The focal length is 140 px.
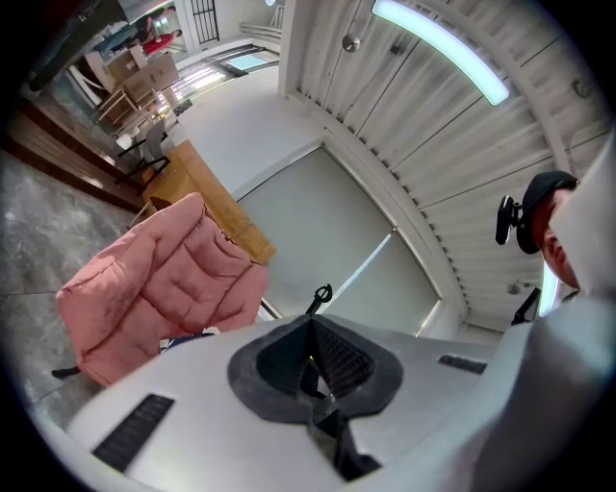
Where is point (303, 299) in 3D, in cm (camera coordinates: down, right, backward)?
(63.5, -5.3, -162.3)

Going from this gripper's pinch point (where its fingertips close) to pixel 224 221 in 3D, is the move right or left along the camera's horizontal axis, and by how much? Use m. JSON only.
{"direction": "left", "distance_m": 0.852}

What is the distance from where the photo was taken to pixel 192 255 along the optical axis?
1.828ft

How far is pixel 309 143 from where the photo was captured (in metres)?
1.692

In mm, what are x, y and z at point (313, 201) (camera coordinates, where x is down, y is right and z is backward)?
(-550, 63, -1785)

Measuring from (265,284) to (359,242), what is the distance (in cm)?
141.0

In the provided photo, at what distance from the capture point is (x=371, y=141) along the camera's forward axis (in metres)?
1.625

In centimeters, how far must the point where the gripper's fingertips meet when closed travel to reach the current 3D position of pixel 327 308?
171.9

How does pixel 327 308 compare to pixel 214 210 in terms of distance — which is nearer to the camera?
pixel 214 210

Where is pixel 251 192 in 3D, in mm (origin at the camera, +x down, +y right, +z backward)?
(-641, -693, -1659)

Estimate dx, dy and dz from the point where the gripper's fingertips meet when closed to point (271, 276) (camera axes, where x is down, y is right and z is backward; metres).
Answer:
(0.303, -0.418, -1.482)

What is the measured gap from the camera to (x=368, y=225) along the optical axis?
6.185 ft

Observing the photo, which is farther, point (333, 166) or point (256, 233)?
point (333, 166)

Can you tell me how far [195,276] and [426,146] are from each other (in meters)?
2.233

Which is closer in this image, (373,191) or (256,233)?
(256,233)

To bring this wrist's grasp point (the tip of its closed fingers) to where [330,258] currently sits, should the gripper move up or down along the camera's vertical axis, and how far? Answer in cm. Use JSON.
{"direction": "down", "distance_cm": 11.9}

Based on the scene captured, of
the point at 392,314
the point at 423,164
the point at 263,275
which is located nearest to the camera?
the point at 263,275

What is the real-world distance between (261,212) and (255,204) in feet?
0.438

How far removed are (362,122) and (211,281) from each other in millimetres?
2283

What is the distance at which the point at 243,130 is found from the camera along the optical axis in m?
1.529

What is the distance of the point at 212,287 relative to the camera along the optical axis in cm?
60.7

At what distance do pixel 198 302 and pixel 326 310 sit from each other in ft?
4.672

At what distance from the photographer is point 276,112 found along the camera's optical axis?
1652mm

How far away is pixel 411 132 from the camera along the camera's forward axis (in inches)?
44.97

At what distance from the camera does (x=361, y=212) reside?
1889 millimetres

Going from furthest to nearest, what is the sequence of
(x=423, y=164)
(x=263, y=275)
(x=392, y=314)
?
(x=392, y=314), (x=423, y=164), (x=263, y=275)

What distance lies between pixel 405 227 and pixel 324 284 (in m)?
1.412
